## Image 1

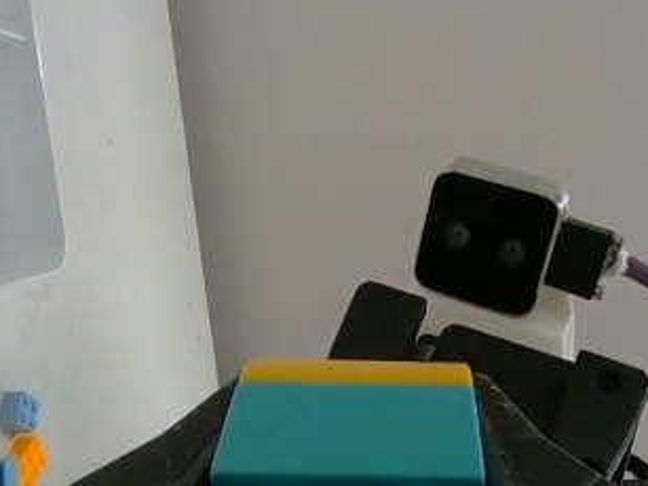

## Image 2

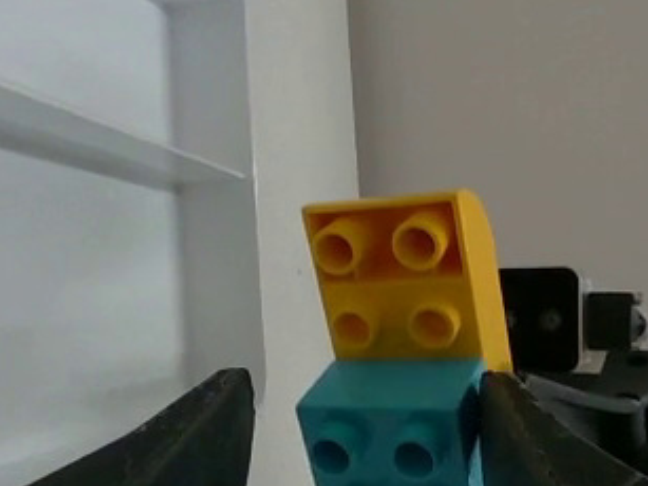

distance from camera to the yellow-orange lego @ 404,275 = 15.7 cm
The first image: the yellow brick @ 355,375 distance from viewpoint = 12.0 cm
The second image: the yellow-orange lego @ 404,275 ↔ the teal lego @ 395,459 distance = 3.5 cm
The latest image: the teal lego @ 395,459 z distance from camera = 14.6 cm
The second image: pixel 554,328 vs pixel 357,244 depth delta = 15.3 cm
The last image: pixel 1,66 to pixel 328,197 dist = 36.0 cm
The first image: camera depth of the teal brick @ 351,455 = 10.2 cm
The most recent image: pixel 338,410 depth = 14.8 cm
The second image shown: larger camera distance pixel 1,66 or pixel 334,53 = Pixel 334,53
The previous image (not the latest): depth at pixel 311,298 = 77.4 cm
